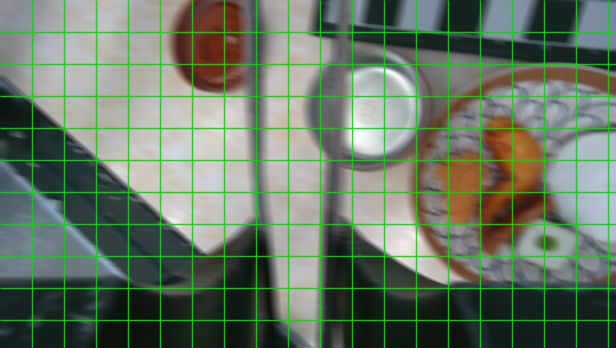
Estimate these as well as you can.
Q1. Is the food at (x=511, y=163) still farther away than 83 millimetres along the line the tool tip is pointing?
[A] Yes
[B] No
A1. A

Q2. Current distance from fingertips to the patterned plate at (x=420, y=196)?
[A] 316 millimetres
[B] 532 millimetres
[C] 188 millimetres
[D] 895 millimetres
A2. C

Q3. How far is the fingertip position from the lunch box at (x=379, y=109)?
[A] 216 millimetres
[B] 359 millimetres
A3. A

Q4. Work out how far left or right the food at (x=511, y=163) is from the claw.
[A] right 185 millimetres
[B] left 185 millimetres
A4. A

